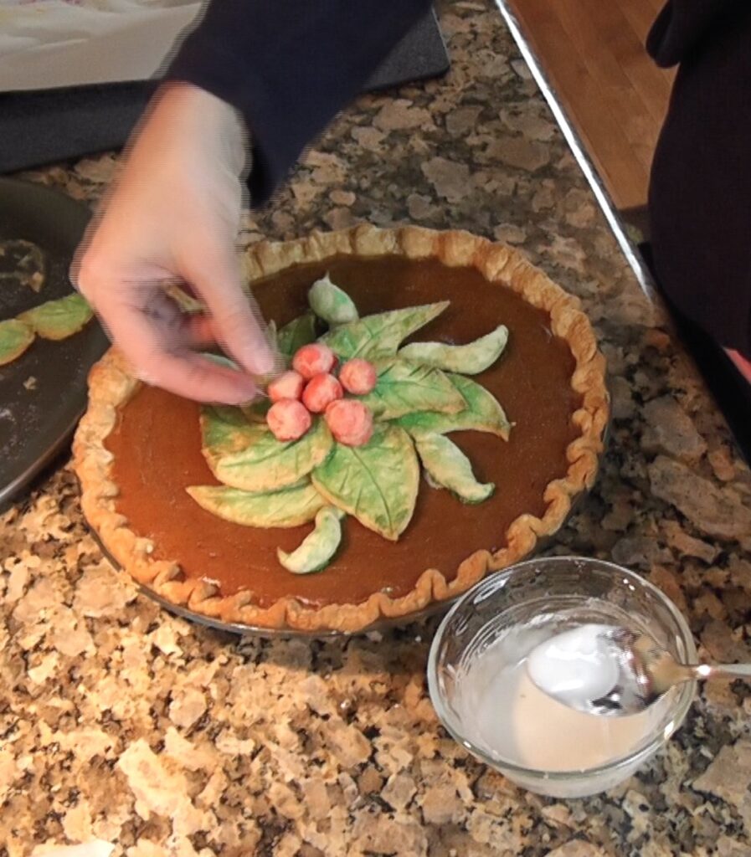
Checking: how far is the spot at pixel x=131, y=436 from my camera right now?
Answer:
75 cm.
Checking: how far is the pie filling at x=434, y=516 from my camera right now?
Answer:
70 cm.
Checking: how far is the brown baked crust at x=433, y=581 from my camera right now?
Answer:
67 cm.
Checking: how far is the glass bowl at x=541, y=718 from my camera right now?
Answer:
63 cm.
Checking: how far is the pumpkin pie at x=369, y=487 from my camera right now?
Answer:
71 cm.
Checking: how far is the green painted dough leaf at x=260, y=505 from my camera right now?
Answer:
72 cm.
